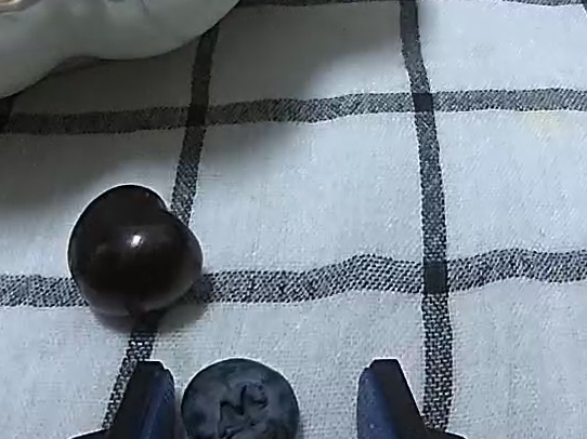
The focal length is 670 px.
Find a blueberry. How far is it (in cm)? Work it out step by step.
Location: (240, 409)
Opposite edges: (185, 427), (297, 405)
Apparent size = √((297 − 185)² + (427 − 405)²) = 114 px
Physical size ≈ 2.1 cm
Distance = focal length × physical size ÷ apparent size = 670 × 2.1 ÷ 114 = 12.3 cm
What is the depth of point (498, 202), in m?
0.15
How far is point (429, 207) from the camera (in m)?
0.15
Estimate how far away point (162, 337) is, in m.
0.14
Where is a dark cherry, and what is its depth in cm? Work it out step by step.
Location: (132, 253)
Opposite edges: (86, 209), (172, 303)
Apparent size = √((172 − 86)² + (303 − 209)²) = 127 px
Physical size ≈ 2.6 cm
Distance = focal length × physical size ÷ apparent size = 670 × 2.6 ÷ 127 = 13.7 cm
